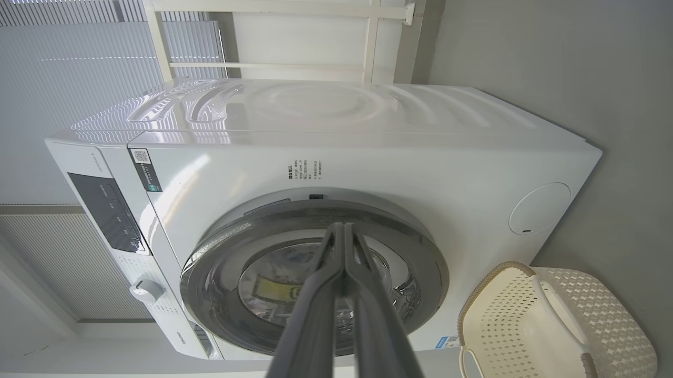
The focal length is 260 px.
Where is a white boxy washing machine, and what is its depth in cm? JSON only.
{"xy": [216, 169], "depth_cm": 33.7}
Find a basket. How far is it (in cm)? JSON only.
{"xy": [545, 344], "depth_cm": 50.1}
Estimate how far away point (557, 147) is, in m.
0.36
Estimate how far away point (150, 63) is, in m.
0.96
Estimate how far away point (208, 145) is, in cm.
31.6
